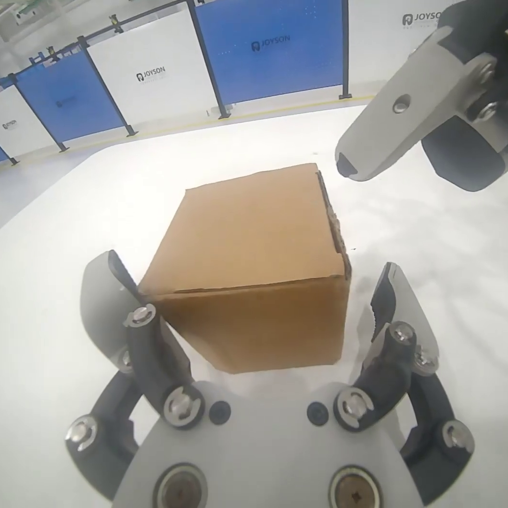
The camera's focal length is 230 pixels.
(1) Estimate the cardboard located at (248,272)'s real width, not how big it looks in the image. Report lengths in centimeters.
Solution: My estimate is 7.6 cm.
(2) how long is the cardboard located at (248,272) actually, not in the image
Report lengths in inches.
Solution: About 4.3 in, I think.
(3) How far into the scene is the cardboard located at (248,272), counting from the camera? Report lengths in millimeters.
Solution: That's 84 mm.
